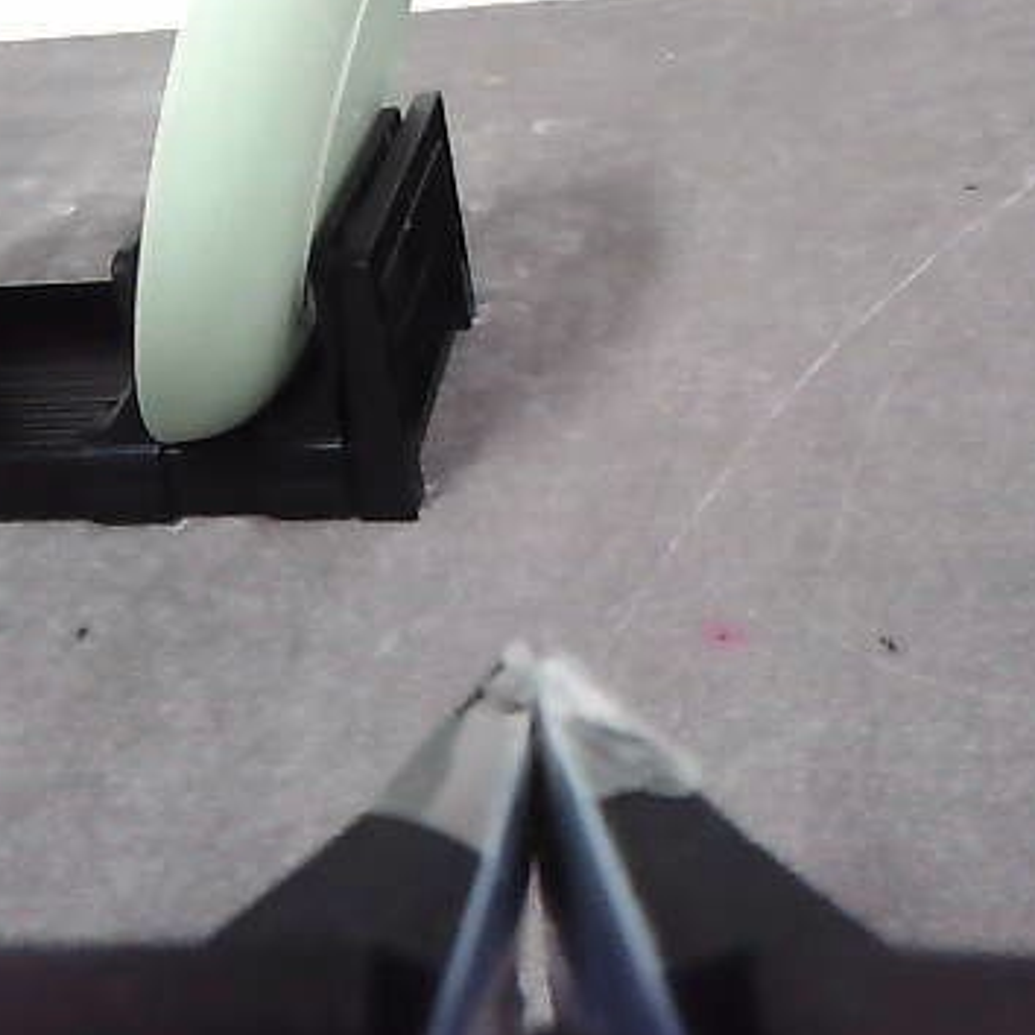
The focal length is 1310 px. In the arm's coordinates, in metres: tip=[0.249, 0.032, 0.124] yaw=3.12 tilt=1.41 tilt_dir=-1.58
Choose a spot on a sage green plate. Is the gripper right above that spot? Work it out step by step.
Sage green plate: pixel (282, 95)
Where the gripper would land: below the image
Error right in the image ≈ -0.051 m
Error up in the image ≈ 0.168 m
Image right, in the arm's axes = (cos(yaw), sin(yaw)) = (cos(3.12), sin(3.12)) = (-1.000, 0.022)
Image up, in the arm's axes = (-sin(yaw), cos(yaw)) = (-0.022, -1.000)
Move = error right × image right + error up × image up = -0.051 × (-1.000, 0.022) + 0.168 × (-0.022, -1.000) = (0.047, -0.169) m
Target = tip + move = (0.249, 0.032) + (0.047, -0.169) = (0.296, -0.137) m
Length of the move = √(0.047² + (-0.169)²) = 0.175 m
Lined up (within 0.02 m)? 0.175 ≥ 0.02, so no
